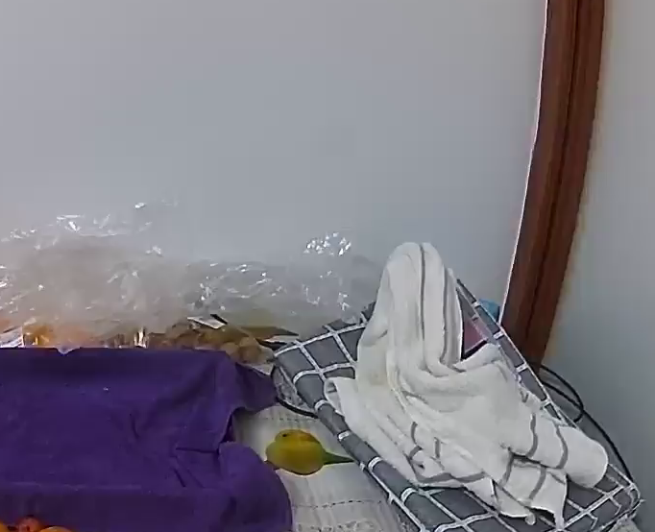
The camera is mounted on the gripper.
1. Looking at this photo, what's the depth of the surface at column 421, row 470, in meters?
Roughly 0.438 m.
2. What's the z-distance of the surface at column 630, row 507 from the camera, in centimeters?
Roughly 45.7 cm.
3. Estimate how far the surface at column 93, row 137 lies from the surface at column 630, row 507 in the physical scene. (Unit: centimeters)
Roughly 65.5 cm.
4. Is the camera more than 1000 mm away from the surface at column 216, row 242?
No.
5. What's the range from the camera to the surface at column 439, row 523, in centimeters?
Roughly 39.3 cm.
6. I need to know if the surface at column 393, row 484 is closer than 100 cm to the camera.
Yes.
